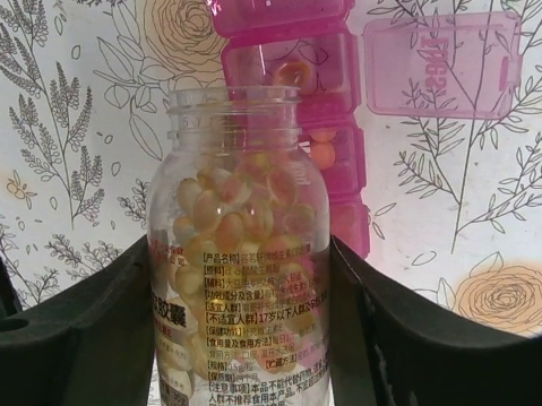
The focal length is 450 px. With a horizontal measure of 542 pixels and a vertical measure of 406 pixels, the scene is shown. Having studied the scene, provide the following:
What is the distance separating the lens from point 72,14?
0.146 meters

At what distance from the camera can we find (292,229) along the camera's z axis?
0.357ft

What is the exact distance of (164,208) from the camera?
11.1 centimetres

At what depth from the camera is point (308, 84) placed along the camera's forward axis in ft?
0.438

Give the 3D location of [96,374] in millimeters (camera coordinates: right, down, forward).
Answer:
(-32, 31, 80)

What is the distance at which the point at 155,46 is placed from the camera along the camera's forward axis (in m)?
0.150

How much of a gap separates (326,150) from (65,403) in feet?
0.333

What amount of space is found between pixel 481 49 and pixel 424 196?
57mm

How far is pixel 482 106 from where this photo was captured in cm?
15.4

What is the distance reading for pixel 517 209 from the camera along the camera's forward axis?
17.5 centimetres

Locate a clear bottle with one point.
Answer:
[237, 271]

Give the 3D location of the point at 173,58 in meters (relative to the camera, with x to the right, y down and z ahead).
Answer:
(-0.034, -0.051, 0.152)

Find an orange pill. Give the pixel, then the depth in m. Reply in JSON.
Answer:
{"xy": [287, 76], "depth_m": 0.132}

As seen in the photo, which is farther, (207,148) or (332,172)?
(332,172)

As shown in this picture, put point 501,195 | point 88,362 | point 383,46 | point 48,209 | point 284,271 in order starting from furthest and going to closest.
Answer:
point 48,209 > point 501,195 > point 383,46 > point 284,271 > point 88,362

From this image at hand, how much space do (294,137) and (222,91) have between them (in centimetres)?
2.3

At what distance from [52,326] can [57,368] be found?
1.1 cm

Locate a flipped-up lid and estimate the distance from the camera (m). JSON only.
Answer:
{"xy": [435, 62], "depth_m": 0.147}

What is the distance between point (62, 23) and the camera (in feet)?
0.484
